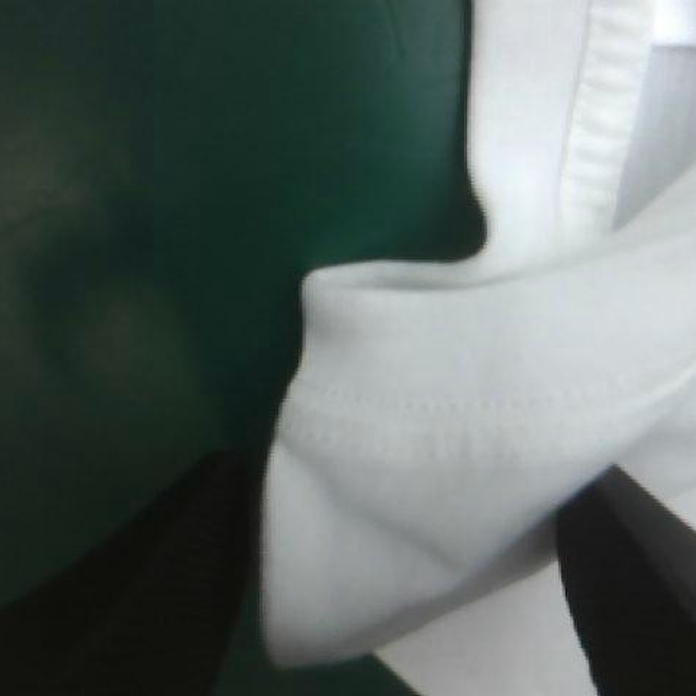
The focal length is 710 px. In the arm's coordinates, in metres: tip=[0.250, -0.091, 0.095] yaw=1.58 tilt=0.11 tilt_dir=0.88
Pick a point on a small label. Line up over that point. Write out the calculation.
Small label: at (685, 28)
Spot straight below the gripper: (412, 500)
Gap right in the image ~ 0.039 m
Gap up in the image ~ 0.072 m
Image right, in the arm's axes = (cos(yaw), sin(yaw)) = (cos(1.58), sin(1.58)) = (-0.009, 1.000)
Image up, in the arm's axes = (-sin(yaw), cos(yaw)) = (-1.000, -0.009)
Move = gap right * image right + gap up * image up = 0.039 * (-0.009, 1.000) + 0.072 * (-1.000, -0.009) = (-0.072, 0.038) m
Goal = tip + move = (0.250, -0.091) + (-0.072, 0.038) = (0.178, -0.053) m
Distance to move = sqrt((-0.072)**2 + 0.038**2) = 0.081 m
Lined up already (within 0.02 m)? 0.081 >= 0.02, so no
